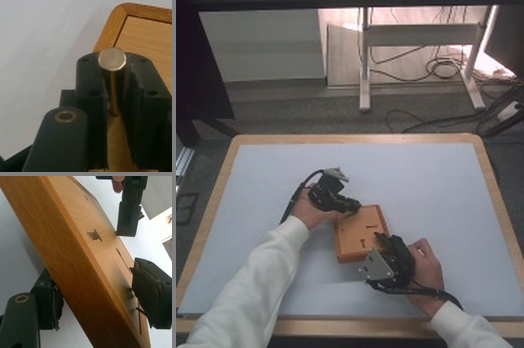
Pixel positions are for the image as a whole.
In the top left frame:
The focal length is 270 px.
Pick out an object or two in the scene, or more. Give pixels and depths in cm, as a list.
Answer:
- small brass pin (112,60): 9.9 cm

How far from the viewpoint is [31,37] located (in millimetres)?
140

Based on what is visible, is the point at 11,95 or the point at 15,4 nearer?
the point at 11,95

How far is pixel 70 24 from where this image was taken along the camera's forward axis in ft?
0.487

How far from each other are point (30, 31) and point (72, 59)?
1.05 inches

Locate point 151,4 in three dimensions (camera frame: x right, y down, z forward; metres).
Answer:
(0.041, -0.051, 0.166)

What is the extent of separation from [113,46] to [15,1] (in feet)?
0.205

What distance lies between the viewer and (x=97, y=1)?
15.9 centimetres

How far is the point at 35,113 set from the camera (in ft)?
0.409

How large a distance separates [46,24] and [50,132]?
91 millimetres

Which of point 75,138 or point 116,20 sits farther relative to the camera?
point 116,20

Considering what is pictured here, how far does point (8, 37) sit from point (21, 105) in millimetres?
37

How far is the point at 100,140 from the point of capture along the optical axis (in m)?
0.083

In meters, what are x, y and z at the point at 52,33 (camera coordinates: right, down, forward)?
(-0.018, -0.028, 0.144)

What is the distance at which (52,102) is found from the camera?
12.8 cm

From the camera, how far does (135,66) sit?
97 millimetres

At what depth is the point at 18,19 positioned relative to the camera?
0.471ft

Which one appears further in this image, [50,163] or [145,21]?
[145,21]
